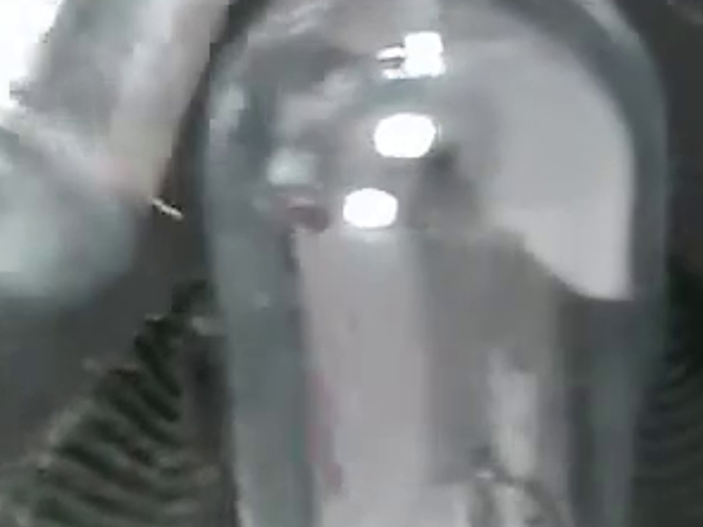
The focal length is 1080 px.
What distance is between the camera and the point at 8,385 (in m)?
0.13

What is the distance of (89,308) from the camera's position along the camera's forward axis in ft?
0.42

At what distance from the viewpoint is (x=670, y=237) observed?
0.401 ft

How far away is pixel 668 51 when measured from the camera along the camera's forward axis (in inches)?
4.44

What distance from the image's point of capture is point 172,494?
100 millimetres
